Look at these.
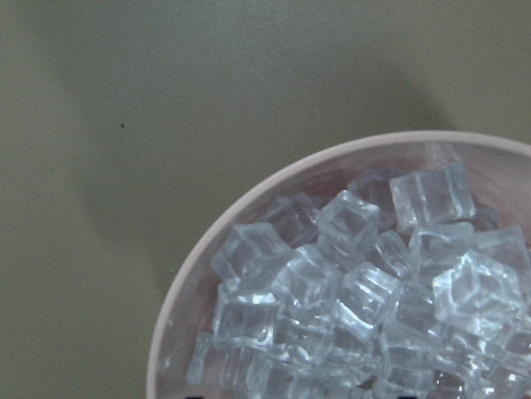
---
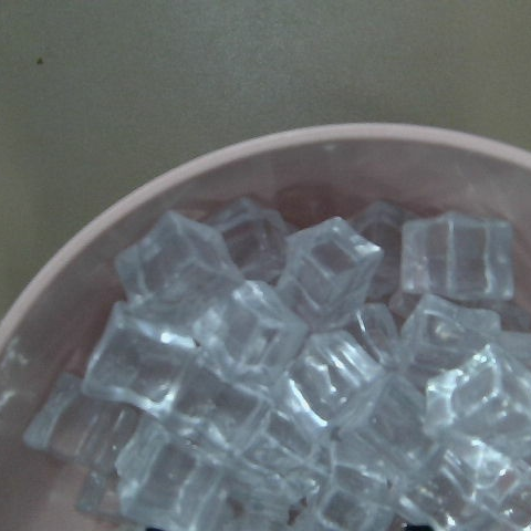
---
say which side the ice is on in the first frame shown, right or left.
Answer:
right
